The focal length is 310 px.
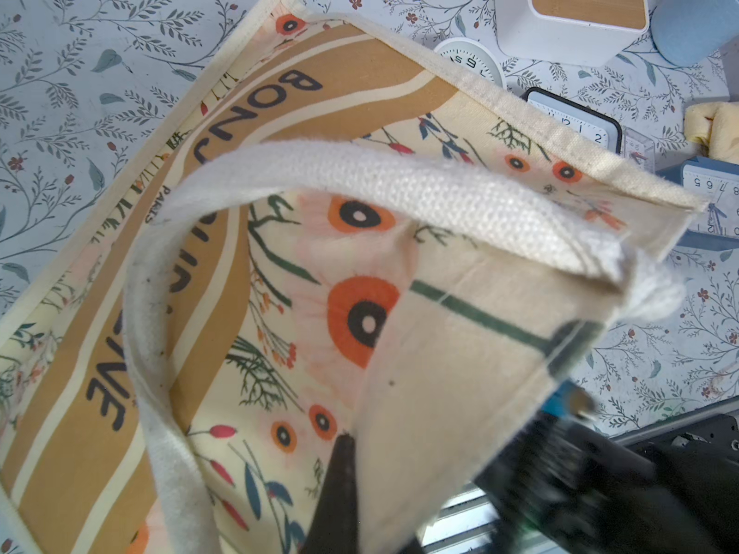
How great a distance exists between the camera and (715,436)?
414 millimetres

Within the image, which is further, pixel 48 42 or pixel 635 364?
pixel 635 364

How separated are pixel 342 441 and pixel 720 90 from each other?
2.493 ft

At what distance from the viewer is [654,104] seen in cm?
46.7

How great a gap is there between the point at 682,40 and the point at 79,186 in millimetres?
784

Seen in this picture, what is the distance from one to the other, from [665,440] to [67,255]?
0.686 m

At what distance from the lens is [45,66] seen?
0.306 meters

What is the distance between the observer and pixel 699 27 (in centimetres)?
43.0

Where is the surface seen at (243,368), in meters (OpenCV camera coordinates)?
(-0.055, 0.037, 0.135)

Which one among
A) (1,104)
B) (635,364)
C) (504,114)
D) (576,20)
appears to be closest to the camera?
(504,114)

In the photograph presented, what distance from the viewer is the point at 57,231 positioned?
297mm

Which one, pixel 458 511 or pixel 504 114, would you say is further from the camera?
pixel 458 511

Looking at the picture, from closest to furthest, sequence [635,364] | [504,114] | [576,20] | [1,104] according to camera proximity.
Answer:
[504,114] → [1,104] → [576,20] → [635,364]

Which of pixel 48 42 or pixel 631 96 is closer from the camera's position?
pixel 48 42

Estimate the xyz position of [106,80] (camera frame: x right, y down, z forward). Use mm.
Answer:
(-274, -193, 316)

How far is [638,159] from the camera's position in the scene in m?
0.442

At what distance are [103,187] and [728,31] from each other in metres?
0.790

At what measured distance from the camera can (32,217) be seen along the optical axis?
0.294 m

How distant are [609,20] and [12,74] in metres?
0.661

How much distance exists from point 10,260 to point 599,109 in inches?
28.13

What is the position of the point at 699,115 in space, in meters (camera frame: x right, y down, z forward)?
(0.484, -0.223, 0.464)

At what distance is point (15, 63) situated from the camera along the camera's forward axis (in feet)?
0.986

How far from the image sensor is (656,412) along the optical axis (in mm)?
425
